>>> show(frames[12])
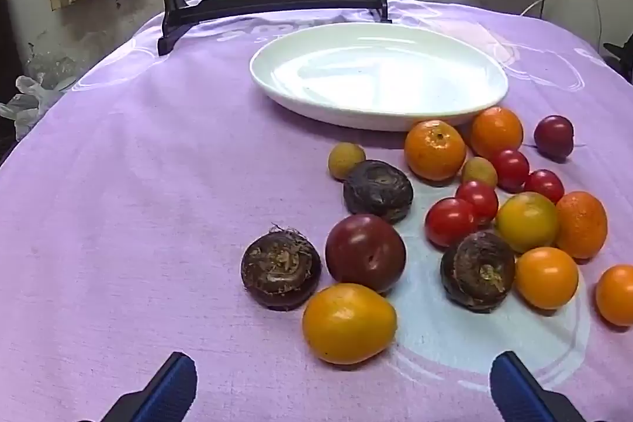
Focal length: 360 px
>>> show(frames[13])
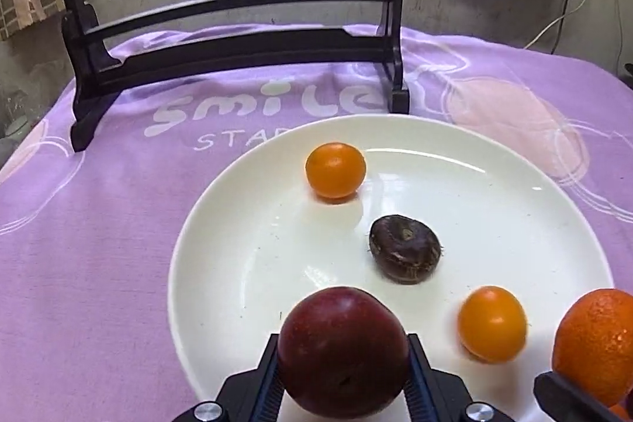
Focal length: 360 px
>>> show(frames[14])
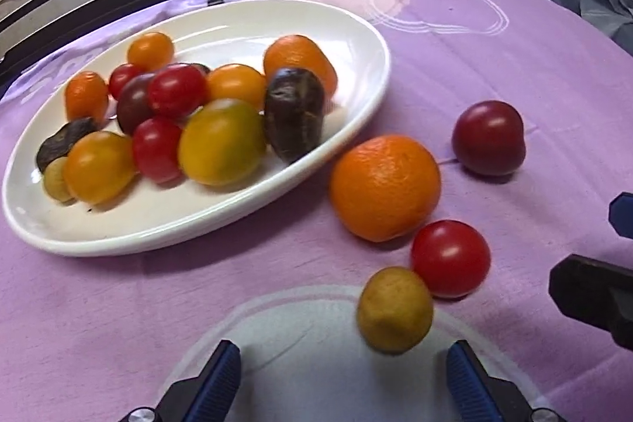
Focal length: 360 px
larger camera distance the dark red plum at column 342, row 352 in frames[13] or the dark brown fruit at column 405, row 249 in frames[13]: the dark brown fruit
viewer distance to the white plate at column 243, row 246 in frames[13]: 21.4 centimeters
